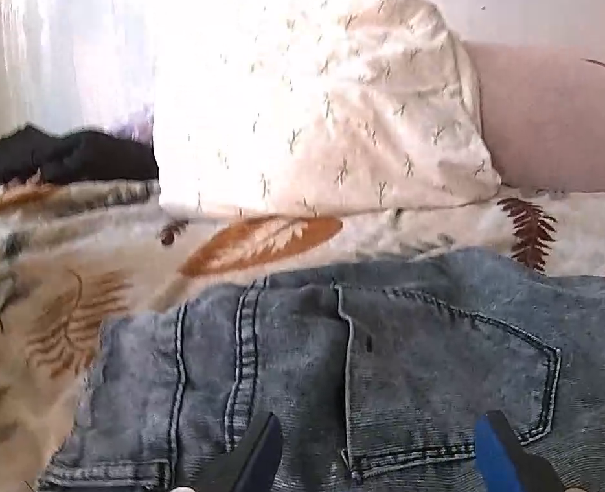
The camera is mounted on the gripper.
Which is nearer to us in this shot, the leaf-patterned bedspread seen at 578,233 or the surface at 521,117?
Pretty sure it's the leaf-patterned bedspread seen at 578,233.
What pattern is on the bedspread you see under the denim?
Brown and orange leaves
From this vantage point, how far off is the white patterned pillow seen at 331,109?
Depth: 38.5 cm.
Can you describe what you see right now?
I see gray denim clothing with a pocket lying on a leaf-patterned cover in front of my gripper, with a pale patterned pillow and some dark fabric behind it.
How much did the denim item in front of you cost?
I can't tell the price of the denim item from the photo.
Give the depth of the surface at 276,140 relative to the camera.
Estimated at 39.1 cm.
